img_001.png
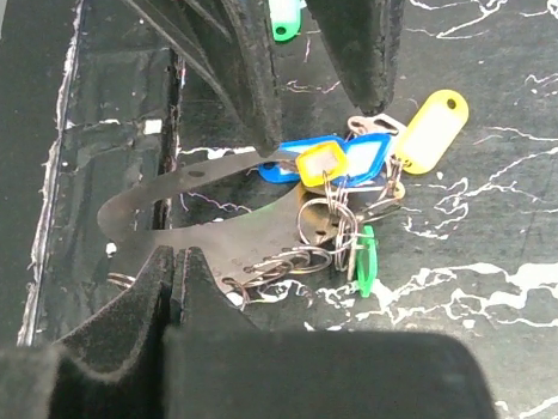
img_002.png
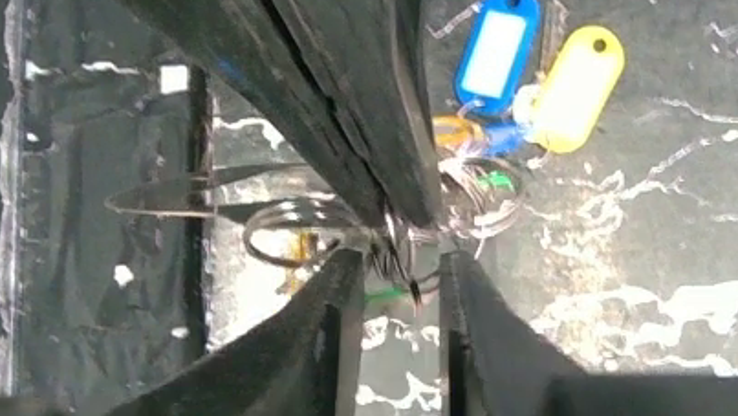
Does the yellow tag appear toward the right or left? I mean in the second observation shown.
right
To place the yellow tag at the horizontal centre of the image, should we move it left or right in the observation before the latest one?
left
